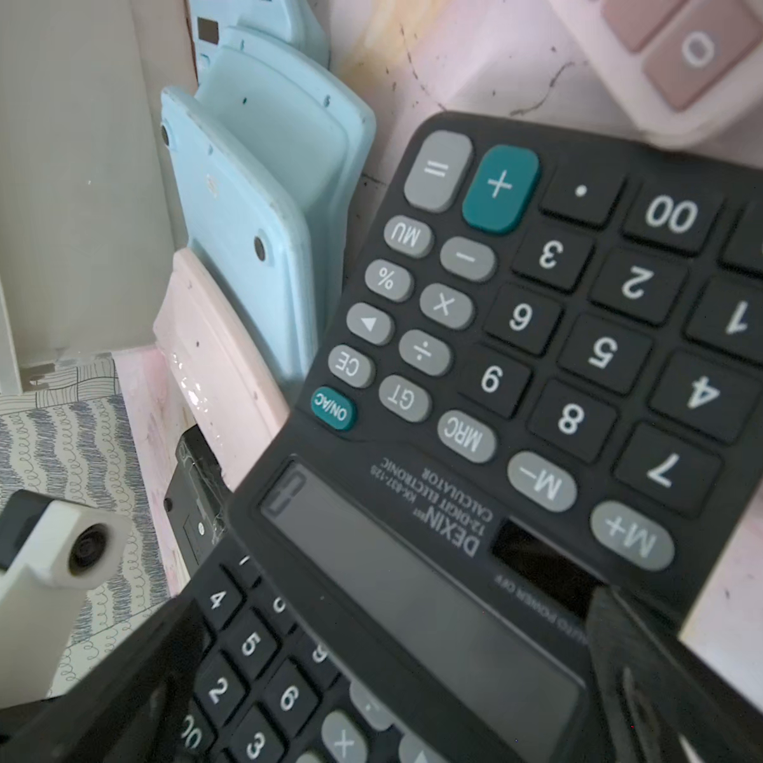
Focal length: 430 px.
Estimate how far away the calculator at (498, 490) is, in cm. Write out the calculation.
Real size ≈ 14.6 cm
Edges: (388, 711), (667, 153)
Apparent size = sqrt((667 - 388)^2 + (711 - 153)^2) = 624 px
Distance from the camera = focal length * real size / apparent size = 430 * 14.6 / 624 = 10.1 cm
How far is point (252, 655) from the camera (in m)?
0.150
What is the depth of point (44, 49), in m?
0.232
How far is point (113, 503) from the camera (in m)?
0.742
